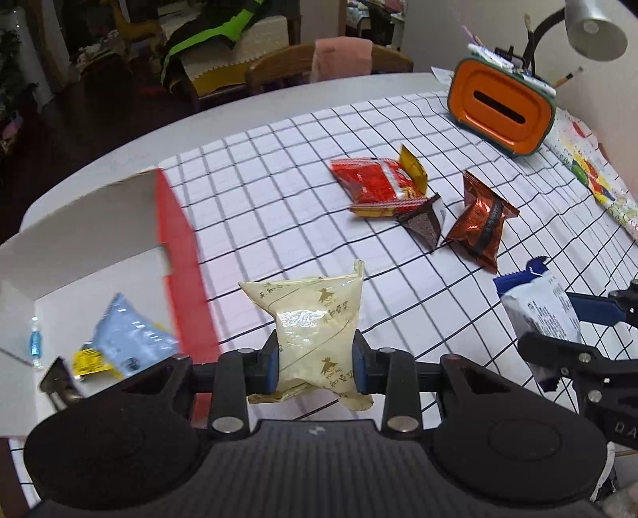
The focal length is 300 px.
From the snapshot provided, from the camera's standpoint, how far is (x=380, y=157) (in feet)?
1.32

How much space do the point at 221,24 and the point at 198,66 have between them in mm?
302

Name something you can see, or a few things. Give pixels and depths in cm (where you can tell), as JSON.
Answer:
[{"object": "red box", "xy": [180, 254]}, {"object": "cream packet", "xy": [315, 327], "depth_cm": 13.1}]

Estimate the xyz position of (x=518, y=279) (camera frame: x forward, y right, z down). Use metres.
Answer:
(0.154, 0.125, 0.008)

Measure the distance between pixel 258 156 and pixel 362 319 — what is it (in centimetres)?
26.7

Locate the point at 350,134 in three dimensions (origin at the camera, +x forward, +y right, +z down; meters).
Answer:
(0.428, 0.054, -0.203)

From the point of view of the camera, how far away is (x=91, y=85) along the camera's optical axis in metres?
2.15

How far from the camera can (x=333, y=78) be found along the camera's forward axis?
2.170ft

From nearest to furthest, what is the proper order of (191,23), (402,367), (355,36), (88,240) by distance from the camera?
(402,367) → (88,240) → (191,23) → (355,36)

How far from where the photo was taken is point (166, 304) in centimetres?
28.3

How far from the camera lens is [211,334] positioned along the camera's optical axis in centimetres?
25.1

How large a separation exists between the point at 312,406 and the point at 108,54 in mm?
3343

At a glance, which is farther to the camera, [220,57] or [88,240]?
[220,57]

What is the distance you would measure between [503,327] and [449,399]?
265 millimetres

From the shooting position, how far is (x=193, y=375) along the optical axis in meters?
0.09

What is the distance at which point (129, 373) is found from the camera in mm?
204

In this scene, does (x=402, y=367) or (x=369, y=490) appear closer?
(x=369, y=490)

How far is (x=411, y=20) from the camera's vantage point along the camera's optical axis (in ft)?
2.71
